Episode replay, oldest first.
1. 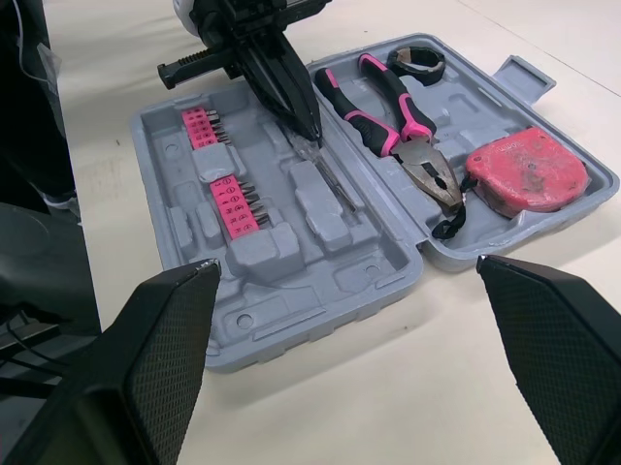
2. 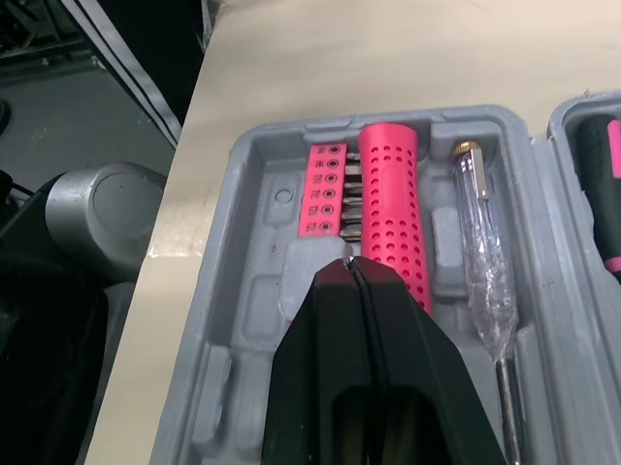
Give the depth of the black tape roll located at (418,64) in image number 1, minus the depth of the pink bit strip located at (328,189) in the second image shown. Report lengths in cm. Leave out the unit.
15.9
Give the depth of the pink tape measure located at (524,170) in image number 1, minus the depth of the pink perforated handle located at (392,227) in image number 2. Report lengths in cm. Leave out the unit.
9.2
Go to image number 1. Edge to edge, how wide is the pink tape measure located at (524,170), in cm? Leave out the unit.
6.3
